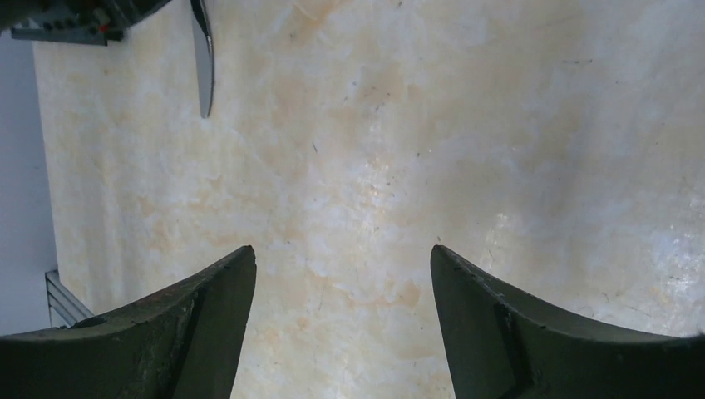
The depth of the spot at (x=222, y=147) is 0.33 m.
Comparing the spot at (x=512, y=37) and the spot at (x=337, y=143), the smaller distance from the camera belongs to the spot at (x=512, y=37).
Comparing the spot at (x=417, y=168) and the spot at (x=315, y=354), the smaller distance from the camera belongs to the spot at (x=417, y=168).
